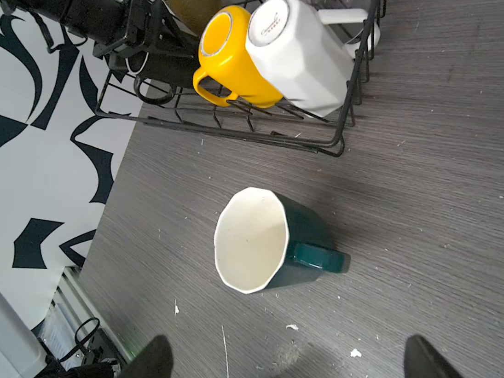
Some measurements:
**Question:** To make the handle near (x=310, y=255) bump the yellow mug near (x=224, y=58) by a sideways shove, should the shove go leftward or rightward, as the camera sees it?
A. leftward
B. rightward
**Answer:** A.

**Question:** If the gripper shifted slightly right, as seen from its camera, would its distance to the yellow mug near (x=224, y=58) become smaller or larger?
A. larger
B. smaller
**Answer:** A.

**Question:** Moving your eyes upward from the bottom of the picture, which do you hit first: the handle near (x=310, y=255) or the yellow mug near (x=224, y=58)?
A. the yellow mug
B. the handle
**Answer:** B.

